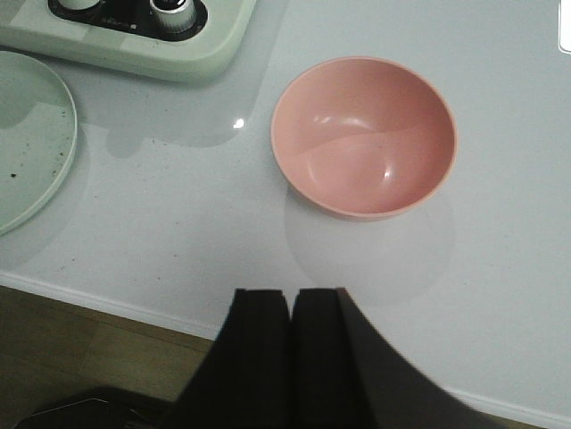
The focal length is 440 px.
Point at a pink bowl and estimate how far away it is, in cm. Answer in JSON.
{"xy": [363, 131], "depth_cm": 37.3}
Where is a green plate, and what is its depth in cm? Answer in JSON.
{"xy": [38, 115], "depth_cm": 38.5}
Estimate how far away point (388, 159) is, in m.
0.359
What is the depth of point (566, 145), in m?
0.381
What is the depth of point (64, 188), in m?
0.363
